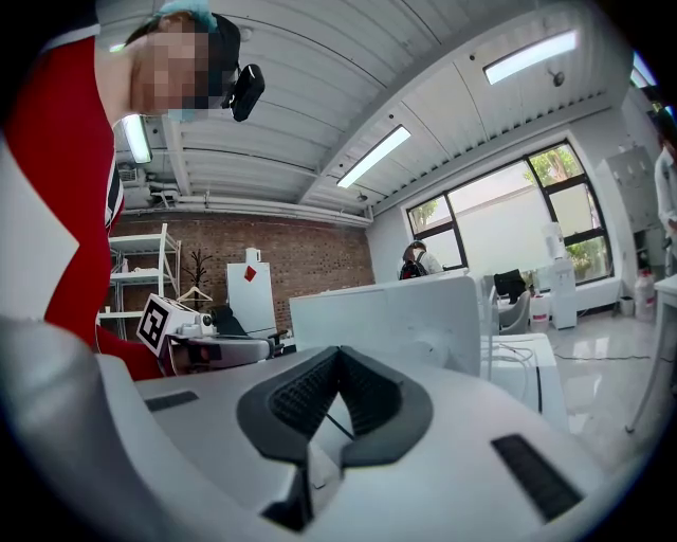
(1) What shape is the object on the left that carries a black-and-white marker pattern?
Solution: It is shaped like a box or cube, with flat square faces.
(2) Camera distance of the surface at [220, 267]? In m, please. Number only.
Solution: 2.11
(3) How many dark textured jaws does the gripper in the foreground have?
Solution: The gripper has two jaws.
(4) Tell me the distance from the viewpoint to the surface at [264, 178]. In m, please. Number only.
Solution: 2.10
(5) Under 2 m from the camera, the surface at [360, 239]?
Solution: no
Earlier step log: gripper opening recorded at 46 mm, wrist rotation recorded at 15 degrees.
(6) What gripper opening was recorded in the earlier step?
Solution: 46 mm
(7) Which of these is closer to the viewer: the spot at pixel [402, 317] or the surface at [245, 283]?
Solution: spot at pixel [402, 317]
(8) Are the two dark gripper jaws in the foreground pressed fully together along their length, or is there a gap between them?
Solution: There is a gap between them, though their tips meet or nearly meet.
